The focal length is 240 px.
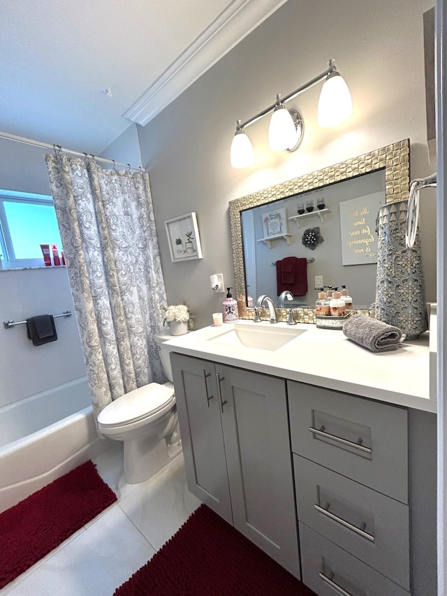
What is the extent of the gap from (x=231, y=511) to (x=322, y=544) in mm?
427

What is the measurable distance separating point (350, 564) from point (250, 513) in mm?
387

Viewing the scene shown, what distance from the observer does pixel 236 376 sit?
2.94ft

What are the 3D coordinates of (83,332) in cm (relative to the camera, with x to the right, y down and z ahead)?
(-90, 22, 156)

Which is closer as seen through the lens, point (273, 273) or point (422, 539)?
point (422, 539)

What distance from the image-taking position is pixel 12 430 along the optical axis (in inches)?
74.8

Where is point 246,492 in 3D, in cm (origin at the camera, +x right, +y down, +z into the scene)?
(9, 78, 98)

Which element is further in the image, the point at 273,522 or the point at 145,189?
the point at 145,189

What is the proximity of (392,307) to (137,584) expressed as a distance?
1462 mm

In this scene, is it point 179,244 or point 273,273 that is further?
point 179,244

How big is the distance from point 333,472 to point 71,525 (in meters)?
1.39

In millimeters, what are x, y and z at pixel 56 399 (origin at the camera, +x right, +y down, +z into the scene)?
(-1483, 902, 2164)

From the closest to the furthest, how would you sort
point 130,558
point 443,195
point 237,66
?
point 443,195 → point 130,558 → point 237,66

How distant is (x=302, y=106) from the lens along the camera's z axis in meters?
1.12

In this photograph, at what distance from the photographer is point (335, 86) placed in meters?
0.94

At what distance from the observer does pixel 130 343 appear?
70.1 inches

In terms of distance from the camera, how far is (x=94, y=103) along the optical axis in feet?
5.51

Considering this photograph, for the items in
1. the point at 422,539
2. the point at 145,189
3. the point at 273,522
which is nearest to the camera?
the point at 422,539

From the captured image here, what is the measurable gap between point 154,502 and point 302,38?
2394 mm

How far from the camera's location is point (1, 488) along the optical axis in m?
1.34

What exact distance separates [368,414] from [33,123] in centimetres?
268

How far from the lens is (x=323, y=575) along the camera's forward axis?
31.2 inches

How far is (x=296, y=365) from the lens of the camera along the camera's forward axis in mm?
735
